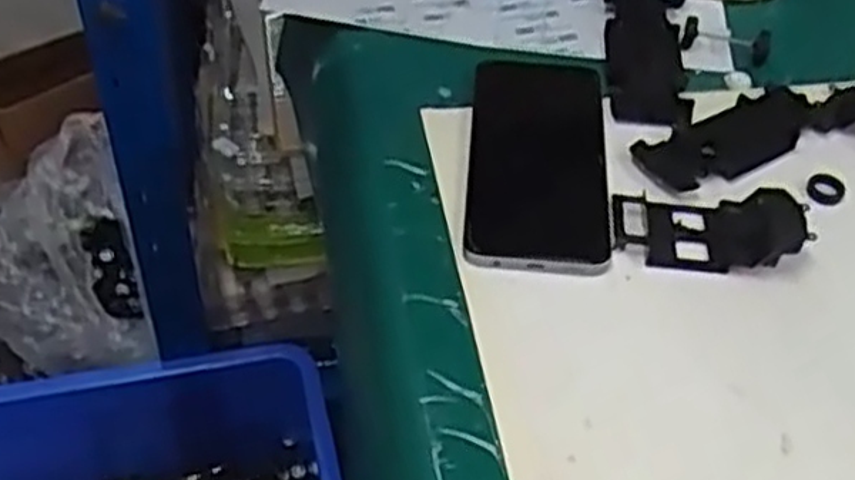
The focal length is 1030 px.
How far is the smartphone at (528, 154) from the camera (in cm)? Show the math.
Edges: (536, 63), (536, 269)
True size across the view ≈ 11.3 cm
Size in the image = 269 - 63 = 206 px
Depth = focal length × true size / size in the image = 1030 × 11.3 / 206 = 56.5 cm
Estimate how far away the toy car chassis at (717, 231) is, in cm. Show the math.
Edges: (613, 242), (813, 234)
True size across the view ≈ 10.2 cm
Size in the image = √((813 - 613)² + (242 - 234)²) = 200 px
Depth = focal length × true size / size in the image = 1030 × 10.2 / 200 = 52.5 cm
